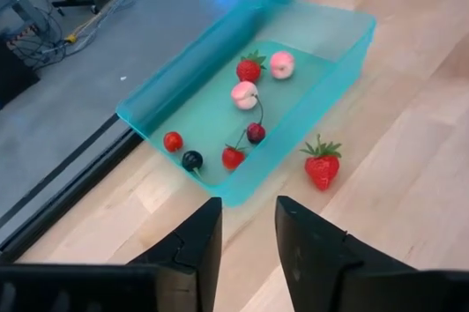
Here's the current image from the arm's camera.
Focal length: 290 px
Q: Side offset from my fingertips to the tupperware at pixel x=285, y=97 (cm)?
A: right: 7.7 centimeters
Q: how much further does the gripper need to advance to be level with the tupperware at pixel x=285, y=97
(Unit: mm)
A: 272 millimeters
